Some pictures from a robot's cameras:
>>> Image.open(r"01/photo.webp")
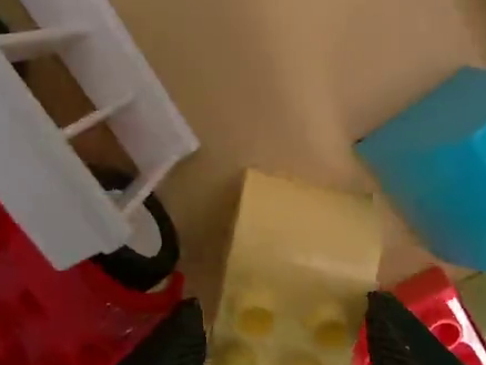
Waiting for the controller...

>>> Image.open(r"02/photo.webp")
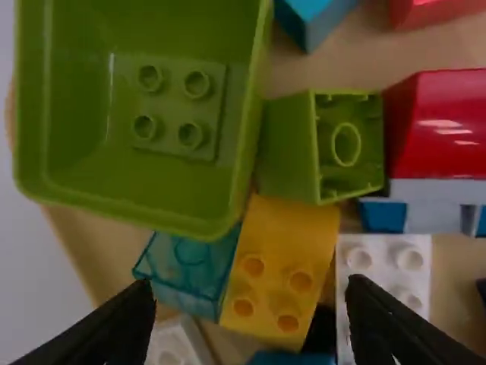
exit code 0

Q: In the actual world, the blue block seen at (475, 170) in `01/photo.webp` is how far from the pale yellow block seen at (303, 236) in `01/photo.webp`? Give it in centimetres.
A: Approx. 3.5cm
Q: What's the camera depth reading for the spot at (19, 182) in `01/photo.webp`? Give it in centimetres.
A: Approx. 6.5cm
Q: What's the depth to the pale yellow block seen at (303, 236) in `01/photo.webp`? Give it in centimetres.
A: Approx. 8.9cm
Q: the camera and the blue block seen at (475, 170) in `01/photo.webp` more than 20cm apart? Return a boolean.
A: False
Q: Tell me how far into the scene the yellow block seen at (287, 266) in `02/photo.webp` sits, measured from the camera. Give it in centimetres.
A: Approx. 10.6cm
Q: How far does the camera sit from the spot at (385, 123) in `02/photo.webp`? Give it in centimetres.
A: Approx. 9.6cm
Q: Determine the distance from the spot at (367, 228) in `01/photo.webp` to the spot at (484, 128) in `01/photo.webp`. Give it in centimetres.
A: Approx. 3.3cm
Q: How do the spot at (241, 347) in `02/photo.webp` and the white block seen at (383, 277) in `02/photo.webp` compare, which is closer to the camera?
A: The white block seen at (383, 277) in `02/photo.webp`
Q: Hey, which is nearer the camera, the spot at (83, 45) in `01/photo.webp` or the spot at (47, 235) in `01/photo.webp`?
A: The spot at (47, 235) in `01/photo.webp`
